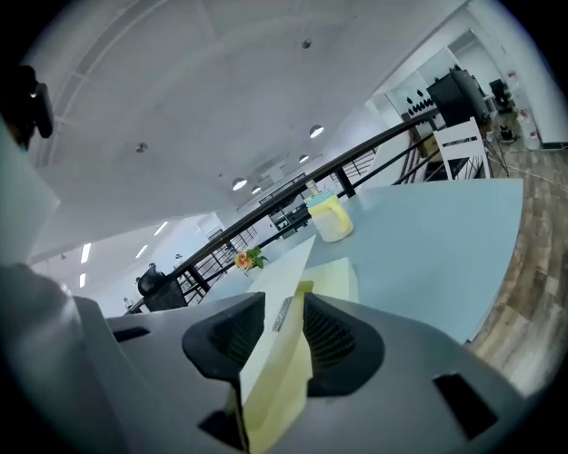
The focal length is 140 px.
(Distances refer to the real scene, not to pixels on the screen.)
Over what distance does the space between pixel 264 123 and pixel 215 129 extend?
154.2 centimetres

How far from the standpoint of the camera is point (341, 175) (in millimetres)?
899

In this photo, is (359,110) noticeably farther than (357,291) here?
Yes

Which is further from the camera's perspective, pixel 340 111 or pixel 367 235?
pixel 340 111

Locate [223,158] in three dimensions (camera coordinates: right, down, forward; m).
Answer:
(-1.941, -2.184, 3.890)

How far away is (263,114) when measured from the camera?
10.524 ft

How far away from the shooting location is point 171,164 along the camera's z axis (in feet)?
8.356

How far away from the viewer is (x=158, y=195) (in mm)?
2495

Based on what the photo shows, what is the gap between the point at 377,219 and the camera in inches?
15.51

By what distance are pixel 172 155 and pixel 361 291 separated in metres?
3.855

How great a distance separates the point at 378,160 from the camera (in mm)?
2377

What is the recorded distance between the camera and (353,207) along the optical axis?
622 mm

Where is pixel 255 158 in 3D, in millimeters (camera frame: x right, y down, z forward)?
(-1121, -2729, 5054)

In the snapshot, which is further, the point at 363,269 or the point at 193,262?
the point at 193,262

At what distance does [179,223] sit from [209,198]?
184.9cm

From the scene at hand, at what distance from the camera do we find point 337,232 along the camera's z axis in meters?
0.416

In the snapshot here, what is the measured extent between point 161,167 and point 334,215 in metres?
3.739
